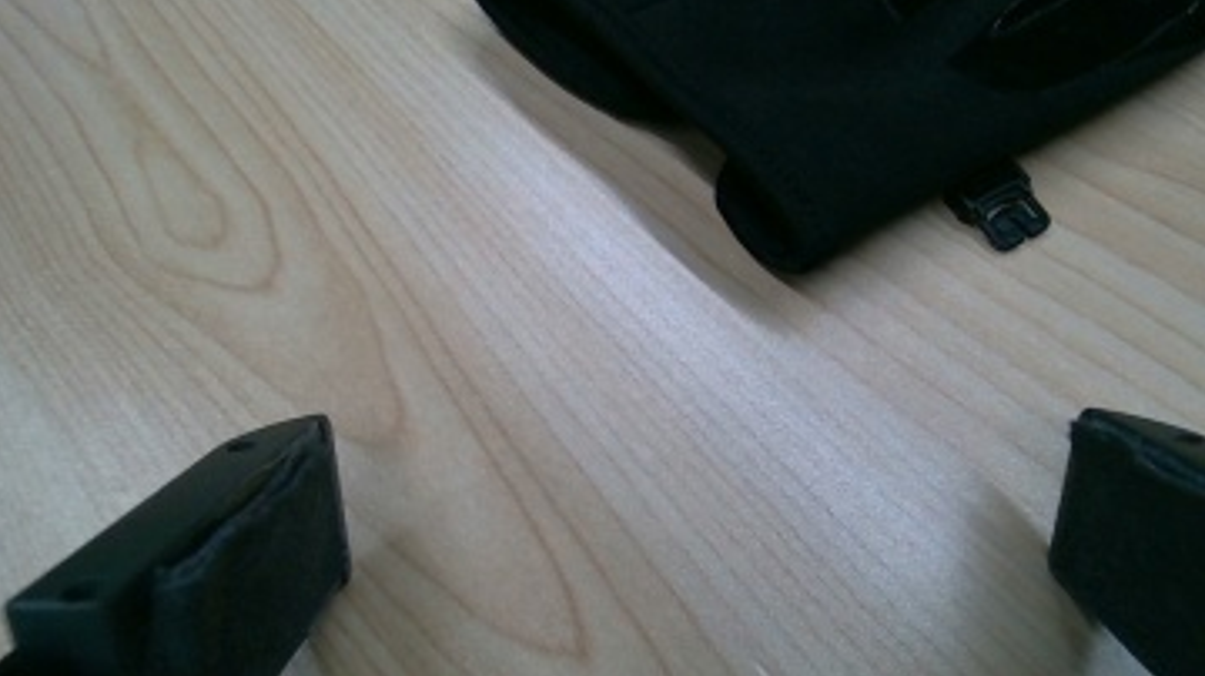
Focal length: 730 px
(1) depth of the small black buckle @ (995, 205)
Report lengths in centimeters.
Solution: Around 12.0 centimeters
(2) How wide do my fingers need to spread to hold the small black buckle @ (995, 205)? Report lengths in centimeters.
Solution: Around 1.2 centimeters
